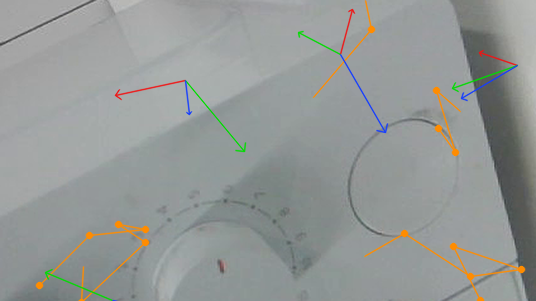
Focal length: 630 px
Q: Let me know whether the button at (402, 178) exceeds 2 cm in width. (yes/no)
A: Yes.
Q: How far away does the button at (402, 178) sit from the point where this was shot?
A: 18.3 cm.
